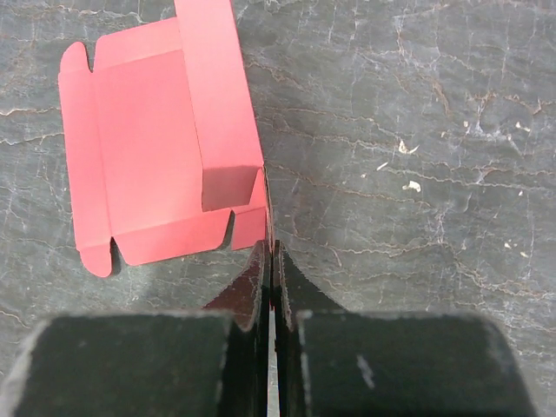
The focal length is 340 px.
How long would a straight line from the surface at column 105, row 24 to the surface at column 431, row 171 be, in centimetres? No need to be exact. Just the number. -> 24
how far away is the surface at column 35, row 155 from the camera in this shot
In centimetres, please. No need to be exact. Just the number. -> 23
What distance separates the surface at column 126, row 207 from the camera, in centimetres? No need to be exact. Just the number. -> 22
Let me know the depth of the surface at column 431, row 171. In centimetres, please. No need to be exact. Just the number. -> 21
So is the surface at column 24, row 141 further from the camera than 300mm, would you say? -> no
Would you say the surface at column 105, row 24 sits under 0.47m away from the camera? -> yes
